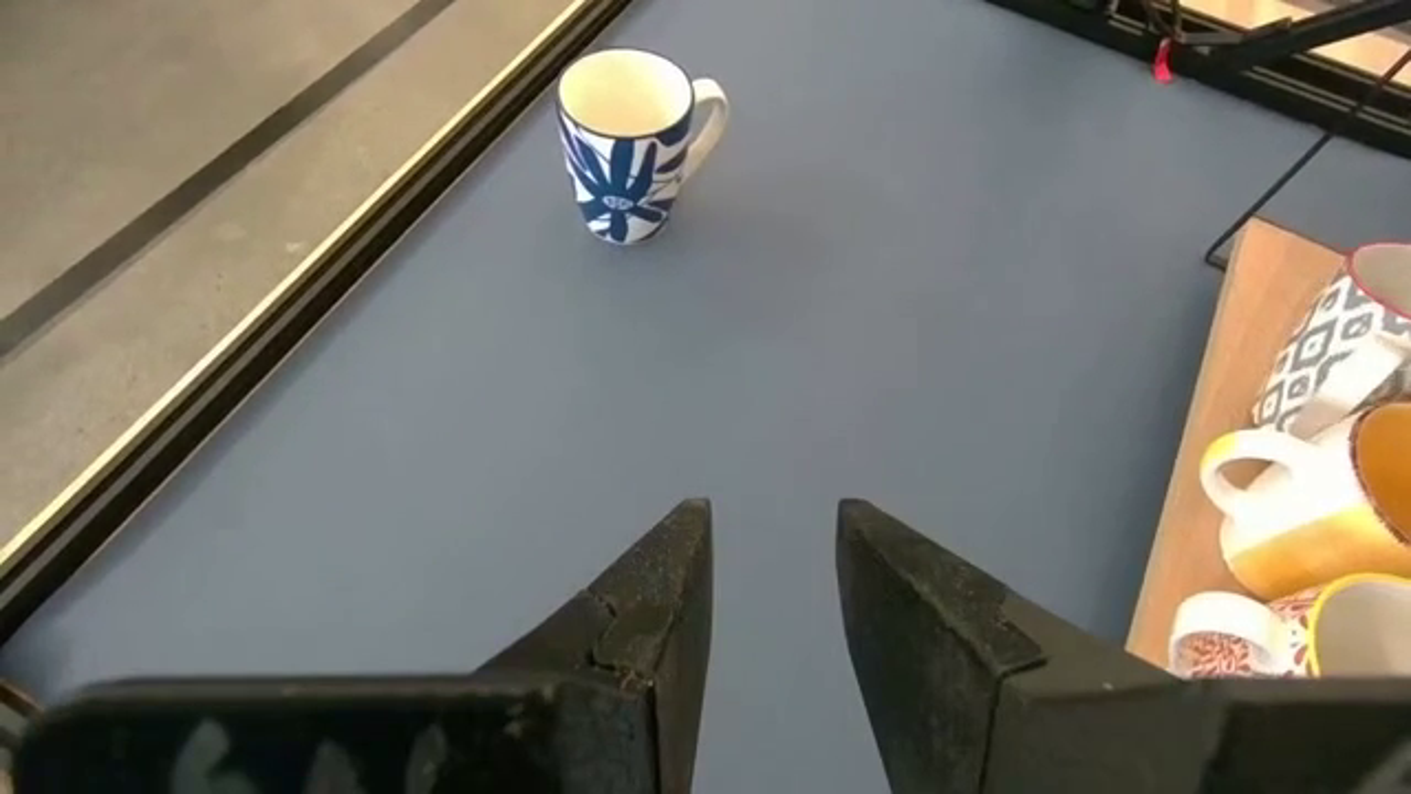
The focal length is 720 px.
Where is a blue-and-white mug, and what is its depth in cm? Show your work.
Location: (644, 117)
Edge pixels: (578, 204), (669, 61)
Span in pixels = sqrt((669 - 578)^2 + (204 - 61)^2) = 169 px
Real span ≈ 10.9 cm
Depth = focal length * real span / span in pixels = 720 * 10.9 / 169 = 46.4 cm
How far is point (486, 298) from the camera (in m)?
0.48
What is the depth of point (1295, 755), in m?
0.04
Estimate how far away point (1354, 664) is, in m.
0.28
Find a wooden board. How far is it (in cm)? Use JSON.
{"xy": [1286, 265], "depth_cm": 49.7}
